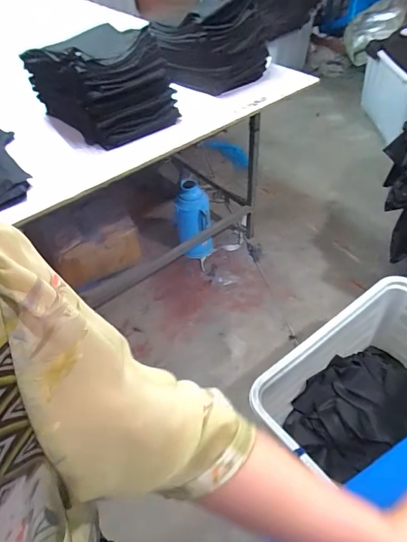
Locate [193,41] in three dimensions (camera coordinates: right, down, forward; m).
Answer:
(-0.032, -0.688, 1.190)

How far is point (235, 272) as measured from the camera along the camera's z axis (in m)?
1.877

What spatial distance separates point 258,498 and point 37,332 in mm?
308

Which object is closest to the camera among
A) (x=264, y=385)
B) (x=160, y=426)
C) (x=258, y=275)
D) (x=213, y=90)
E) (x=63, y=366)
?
(x=63, y=366)

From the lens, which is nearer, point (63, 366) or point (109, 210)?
point (63, 366)

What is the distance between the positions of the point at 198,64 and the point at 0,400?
1265mm

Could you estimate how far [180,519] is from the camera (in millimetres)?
1189

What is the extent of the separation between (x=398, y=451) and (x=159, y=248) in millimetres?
1602

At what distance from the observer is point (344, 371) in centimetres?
137.3

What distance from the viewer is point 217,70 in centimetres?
123.2

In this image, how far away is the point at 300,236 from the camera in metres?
1.950

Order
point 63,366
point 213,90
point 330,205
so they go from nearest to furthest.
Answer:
point 63,366 → point 213,90 → point 330,205

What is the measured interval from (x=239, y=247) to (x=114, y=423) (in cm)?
171.5

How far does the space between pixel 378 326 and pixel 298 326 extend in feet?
1.104

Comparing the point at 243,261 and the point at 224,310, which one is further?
the point at 243,261

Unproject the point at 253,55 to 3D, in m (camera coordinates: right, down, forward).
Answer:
(0.151, -0.662, 1.232)

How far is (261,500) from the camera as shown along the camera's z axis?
1.280 ft

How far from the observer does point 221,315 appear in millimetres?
1665

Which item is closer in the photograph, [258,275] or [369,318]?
[369,318]

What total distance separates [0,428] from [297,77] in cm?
142.4

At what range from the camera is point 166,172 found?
88.67 inches

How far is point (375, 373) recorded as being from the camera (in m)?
1.389

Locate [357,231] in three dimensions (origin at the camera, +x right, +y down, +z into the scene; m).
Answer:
(0.725, -0.188, 1.936)
